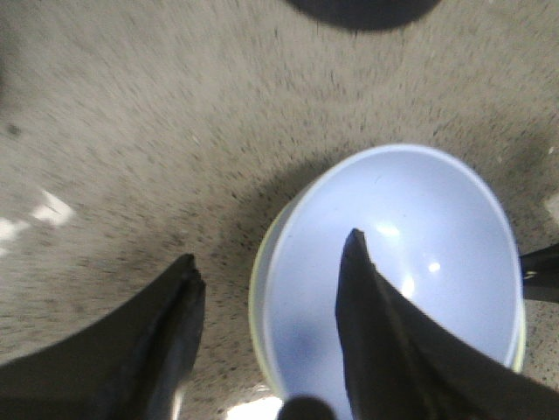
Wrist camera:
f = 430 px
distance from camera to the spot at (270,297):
0.167 m.
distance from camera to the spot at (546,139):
0.305 m.
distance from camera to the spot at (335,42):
0.296 m.
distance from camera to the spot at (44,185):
0.238 m.
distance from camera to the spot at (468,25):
0.319 m.
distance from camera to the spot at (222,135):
0.264 m.
